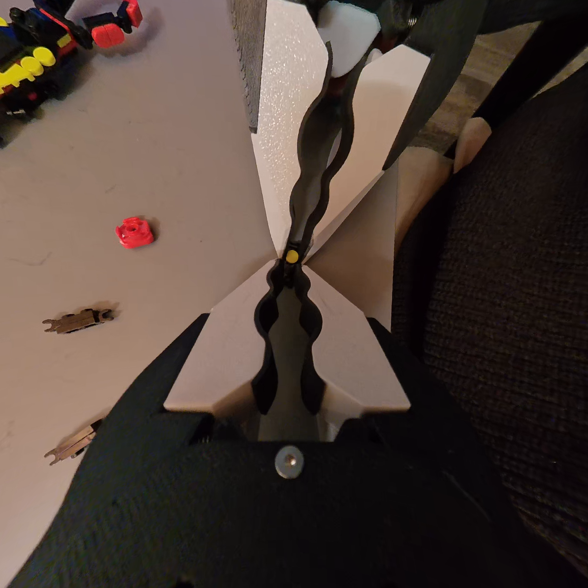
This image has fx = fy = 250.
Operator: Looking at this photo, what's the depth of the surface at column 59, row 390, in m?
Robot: 0.119
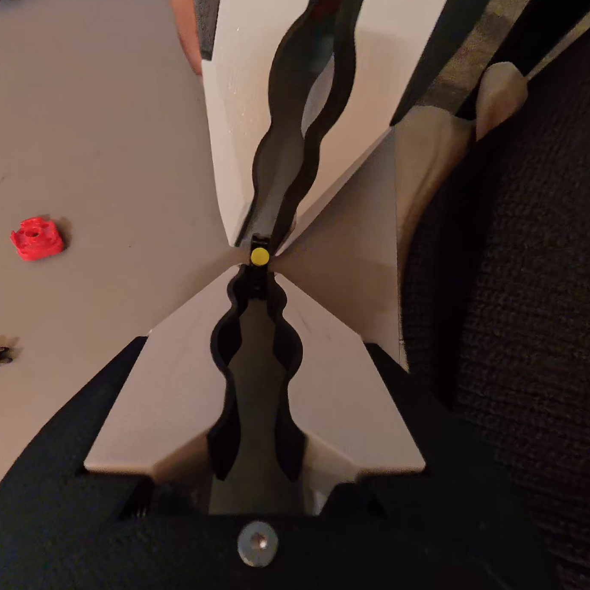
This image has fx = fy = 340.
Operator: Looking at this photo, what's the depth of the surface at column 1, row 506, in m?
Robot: 0.052
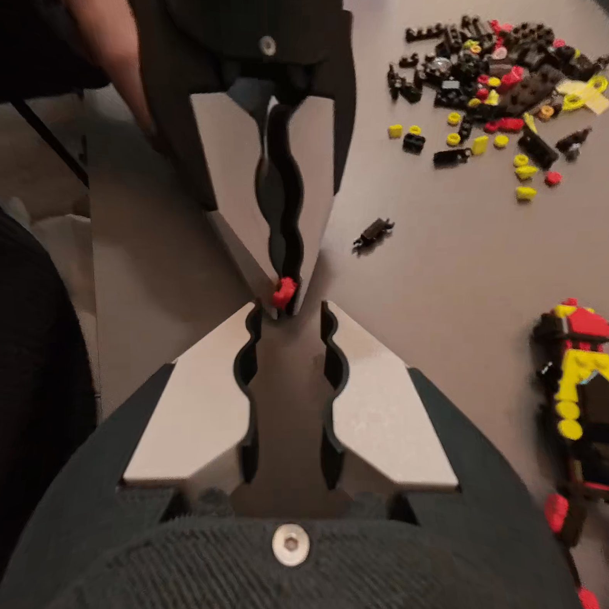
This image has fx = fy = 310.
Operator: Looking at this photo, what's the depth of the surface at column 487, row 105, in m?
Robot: 0.229
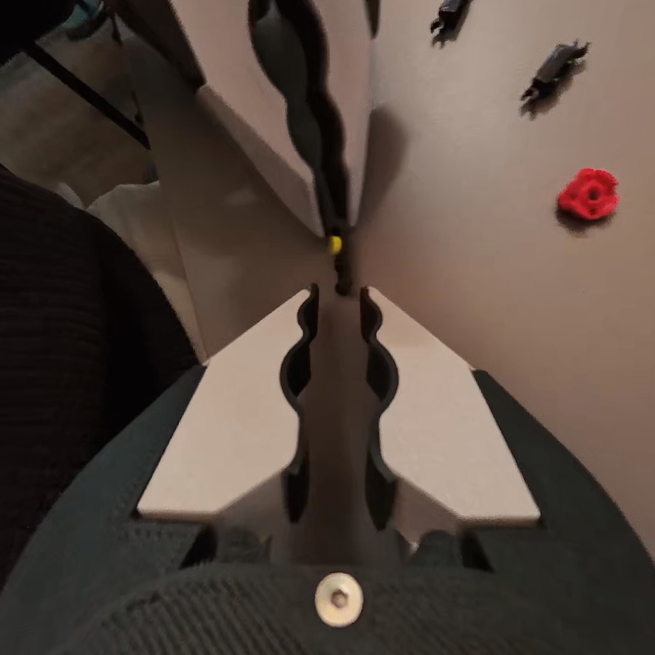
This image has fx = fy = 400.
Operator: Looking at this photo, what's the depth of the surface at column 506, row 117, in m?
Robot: 0.151
